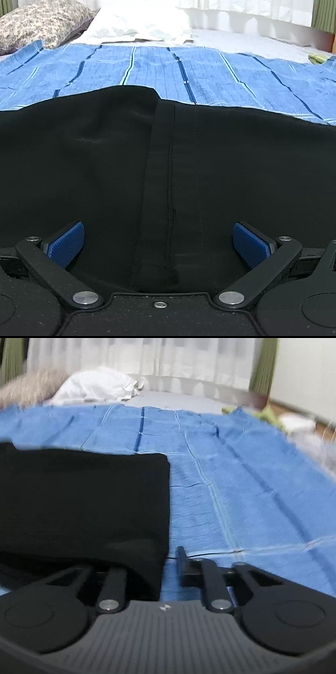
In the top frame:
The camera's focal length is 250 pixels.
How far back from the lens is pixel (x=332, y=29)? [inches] Close to 45.8 inches.
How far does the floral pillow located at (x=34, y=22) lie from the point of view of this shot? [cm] Roughly 76.1 centimetres from the viewpoint.
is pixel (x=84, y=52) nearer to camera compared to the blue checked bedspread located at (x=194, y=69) no
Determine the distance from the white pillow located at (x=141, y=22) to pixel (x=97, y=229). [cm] roughly 90.0 centimetres
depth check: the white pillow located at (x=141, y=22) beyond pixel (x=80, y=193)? yes
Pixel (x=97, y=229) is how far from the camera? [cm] 14.3 centimetres or so.
